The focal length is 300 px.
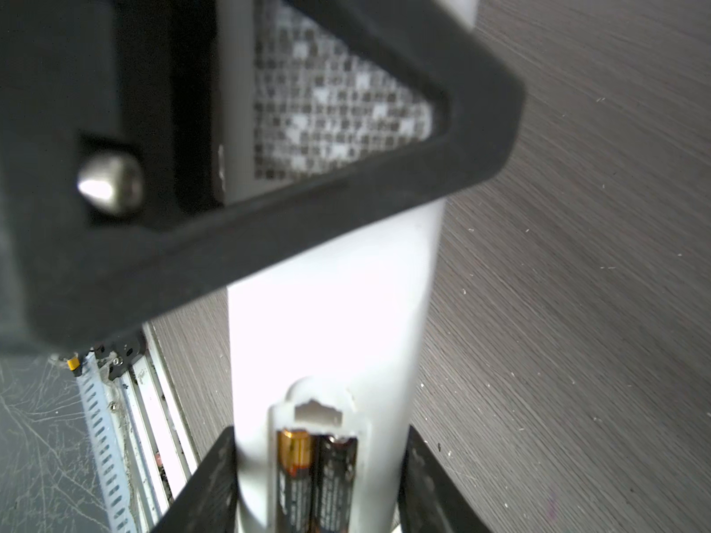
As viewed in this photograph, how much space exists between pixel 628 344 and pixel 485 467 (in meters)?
0.132

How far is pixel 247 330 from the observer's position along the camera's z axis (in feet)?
0.211

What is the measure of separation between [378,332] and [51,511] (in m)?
0.519

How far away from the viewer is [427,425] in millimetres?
255

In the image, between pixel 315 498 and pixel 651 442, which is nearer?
pixel 315 498

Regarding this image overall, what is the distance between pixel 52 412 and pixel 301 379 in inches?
20.11

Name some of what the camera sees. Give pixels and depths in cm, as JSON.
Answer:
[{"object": "batteries", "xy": [337, 484], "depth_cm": 7.2}]

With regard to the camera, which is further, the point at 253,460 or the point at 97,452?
the point at 97,452

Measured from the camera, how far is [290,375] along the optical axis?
0.066 metres

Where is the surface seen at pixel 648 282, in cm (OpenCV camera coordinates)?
(21.0, 1.1, 24.8)

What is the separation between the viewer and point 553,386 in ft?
0.801

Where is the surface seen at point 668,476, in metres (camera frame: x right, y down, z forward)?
(0.199, 0.126, 0.220)

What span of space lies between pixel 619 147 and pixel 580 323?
5.54 inches

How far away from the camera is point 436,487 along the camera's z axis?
0.220 feet

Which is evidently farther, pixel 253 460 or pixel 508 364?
pixel 508 364

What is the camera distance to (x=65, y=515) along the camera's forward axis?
30.6cm

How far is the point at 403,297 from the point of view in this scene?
64 mm

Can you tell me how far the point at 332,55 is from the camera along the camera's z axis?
50 mm
